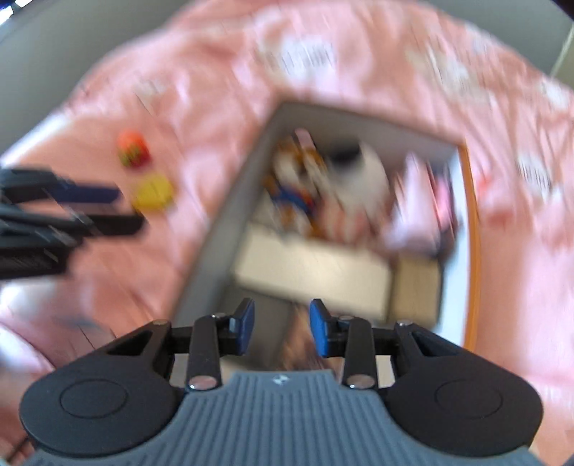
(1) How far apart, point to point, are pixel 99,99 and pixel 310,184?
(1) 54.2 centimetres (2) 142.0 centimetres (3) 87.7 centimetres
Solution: (1)
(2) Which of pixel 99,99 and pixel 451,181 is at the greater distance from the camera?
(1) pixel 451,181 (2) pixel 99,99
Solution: (2)
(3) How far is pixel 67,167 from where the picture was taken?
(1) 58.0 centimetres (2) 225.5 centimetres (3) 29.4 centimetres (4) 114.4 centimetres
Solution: (3)
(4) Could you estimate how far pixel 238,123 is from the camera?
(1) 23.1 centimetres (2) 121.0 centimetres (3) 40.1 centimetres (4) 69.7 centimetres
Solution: (3)
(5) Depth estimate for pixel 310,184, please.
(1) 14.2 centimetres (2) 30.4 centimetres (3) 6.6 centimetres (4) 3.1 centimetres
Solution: (2)
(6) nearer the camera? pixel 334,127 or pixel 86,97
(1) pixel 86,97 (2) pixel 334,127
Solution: (2)
